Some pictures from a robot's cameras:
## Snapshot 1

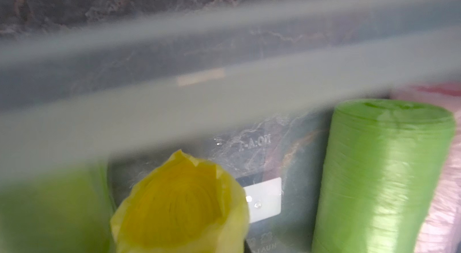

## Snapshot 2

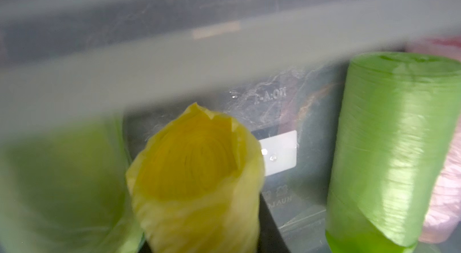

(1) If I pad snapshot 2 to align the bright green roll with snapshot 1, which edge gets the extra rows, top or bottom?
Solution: top
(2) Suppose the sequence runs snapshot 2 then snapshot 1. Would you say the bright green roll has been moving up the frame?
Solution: no
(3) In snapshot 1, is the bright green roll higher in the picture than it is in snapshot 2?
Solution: no
